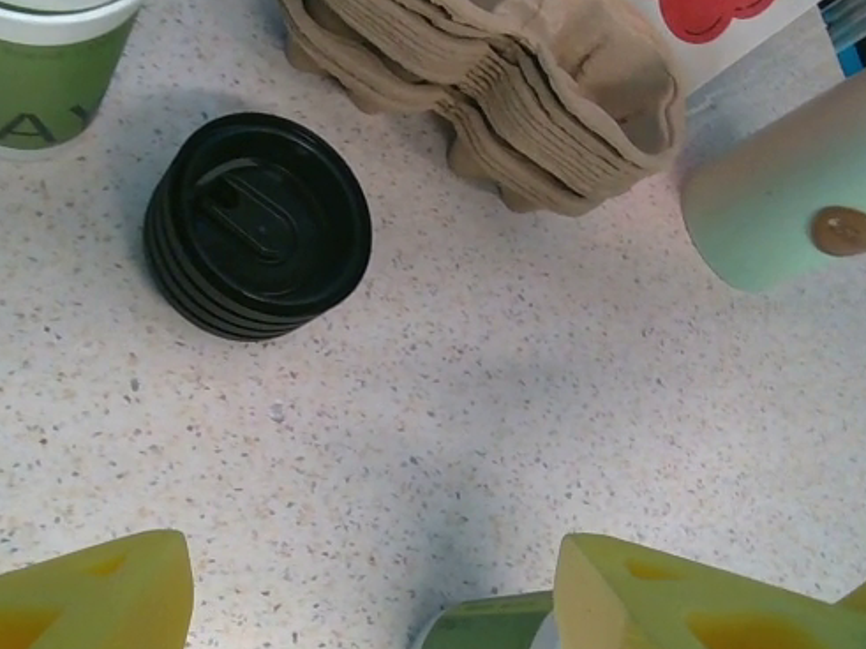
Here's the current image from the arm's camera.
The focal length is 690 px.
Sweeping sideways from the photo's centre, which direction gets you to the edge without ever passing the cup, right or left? left
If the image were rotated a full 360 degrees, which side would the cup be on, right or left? right
